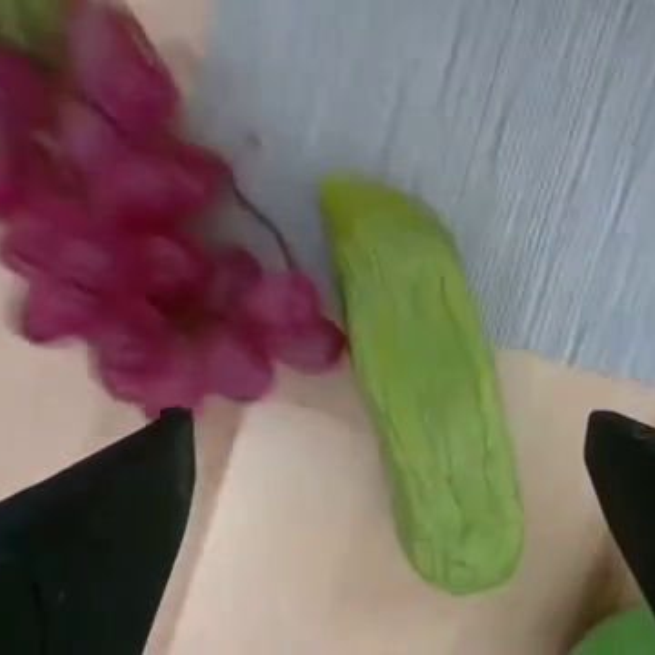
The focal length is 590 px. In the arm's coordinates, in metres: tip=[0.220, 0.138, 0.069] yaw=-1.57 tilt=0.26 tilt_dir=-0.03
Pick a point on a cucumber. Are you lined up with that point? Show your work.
Cucumber: at (424, 428)
Going straight down, the gripper lands at: (383, 385)
Gap right in the picture ≈ 0.012 m
Gap up in the picture ≈ -0.012 m
Picture right, in the arm's axes = (cos(yaw), sin(yaw)) = (cos(-1.57), sin(-1.57)) = (0.001, -1.000)
Picture up, in the arm's axes = (-sin(yaw), cos(yaw)) = (1.000, 0.001)
Move = gap right · picture right + gap up · picture up = 0.012 · (0.001, -1.000) + (-0.012) · (1.000, 0.001) = (-0.012, -0.012) m
Target = tip + move = (0.220, 0.138) + (-0.012, -0.012) = (0.208, 0.126) m
Length of the move = √((-0.012)² + (-0.012)²) = 0.017 m
Lined up (within 0.02 m)? 0.017 < 0.02, so yes
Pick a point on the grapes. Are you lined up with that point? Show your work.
Grapes: at (113, 290)
Going straight down, the gripper lands at: (383, 385)
Gap right in the picture ≈ -0.067 m
Gap up in the picture ≈ 0.025 m
Picture right, in the arm's axes = (cos(yaw), sin(yaw)) = (cos(-1.57), sin(-1.57)) = (0.001, -1.000)
Picture up, in the arm's axes = (-sin(yaw), cos(yaw)) = (1.000, 0.001)
Move = gap right · picture right + gap up · picture up = -0.067 · (0.001, -1.000) + 0.025 · (1.000, 0.001) = (0.025, 0.067) m
Target = tip + move = (0.220, 0.138) + (0.025, 0.067) = (0.245, 0.205) m
Length of the move = √(0.025² + 0.067²) = 0.072 m
Lined up (within 0.02 m)? 0.072 ≥ 0.02, so no
